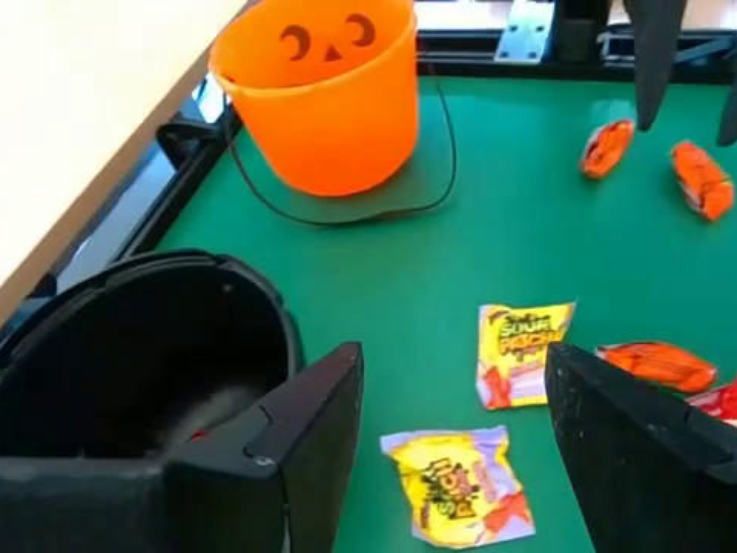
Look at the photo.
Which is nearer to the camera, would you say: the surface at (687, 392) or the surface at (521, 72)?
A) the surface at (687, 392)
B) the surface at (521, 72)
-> A)
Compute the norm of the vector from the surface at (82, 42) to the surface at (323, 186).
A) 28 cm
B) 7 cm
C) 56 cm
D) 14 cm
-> C)
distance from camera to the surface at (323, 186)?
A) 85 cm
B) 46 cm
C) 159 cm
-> B)
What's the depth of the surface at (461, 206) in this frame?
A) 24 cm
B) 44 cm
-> B)
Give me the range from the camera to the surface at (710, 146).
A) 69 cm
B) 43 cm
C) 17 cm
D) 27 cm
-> B)
